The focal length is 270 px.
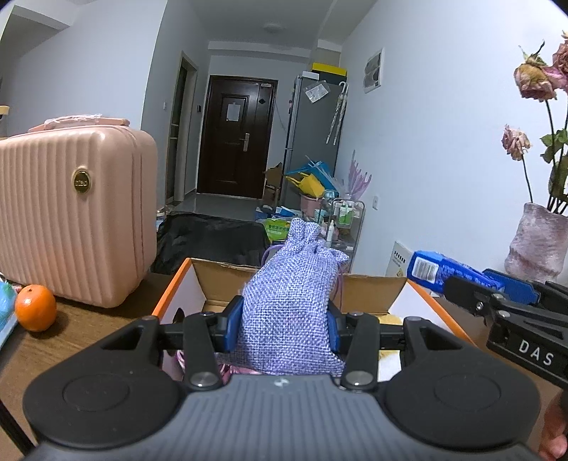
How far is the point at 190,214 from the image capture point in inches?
45.44

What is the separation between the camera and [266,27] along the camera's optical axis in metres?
2.885

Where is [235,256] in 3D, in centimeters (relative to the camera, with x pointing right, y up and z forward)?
(-19.8, -8.0, 109.3)

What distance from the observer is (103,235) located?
0.825 feet

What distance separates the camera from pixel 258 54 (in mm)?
3707

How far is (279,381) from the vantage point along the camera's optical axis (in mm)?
60

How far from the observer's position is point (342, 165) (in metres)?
2.582

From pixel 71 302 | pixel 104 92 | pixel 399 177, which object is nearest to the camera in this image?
pixel 71 302

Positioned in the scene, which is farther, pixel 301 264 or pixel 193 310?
pixel 193 310

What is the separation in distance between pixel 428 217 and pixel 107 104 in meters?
2.854

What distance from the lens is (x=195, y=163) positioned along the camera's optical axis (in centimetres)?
436.8

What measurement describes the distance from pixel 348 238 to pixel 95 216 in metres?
1.875

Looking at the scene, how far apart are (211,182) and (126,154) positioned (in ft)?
14.928

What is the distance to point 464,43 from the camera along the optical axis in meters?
0.708

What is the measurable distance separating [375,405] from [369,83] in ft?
7.622

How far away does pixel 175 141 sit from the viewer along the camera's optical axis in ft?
11.232

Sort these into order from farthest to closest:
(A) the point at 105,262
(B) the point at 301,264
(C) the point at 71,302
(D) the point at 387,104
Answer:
(D) the point at 387,104 > (C) the point at 71,302 > (A) the point at 105,262 > (B) the point at 301,264

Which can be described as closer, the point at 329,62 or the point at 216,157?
the point at 329,62

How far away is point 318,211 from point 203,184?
299.2 cm

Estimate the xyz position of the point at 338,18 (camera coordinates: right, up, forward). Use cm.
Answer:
(62.7, 243.8, 217.4)

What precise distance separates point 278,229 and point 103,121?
2.295 metres

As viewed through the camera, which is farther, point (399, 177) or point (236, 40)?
point (236, 40)

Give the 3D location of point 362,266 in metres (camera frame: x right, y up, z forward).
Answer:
(0.561, -0.210, 1.804)
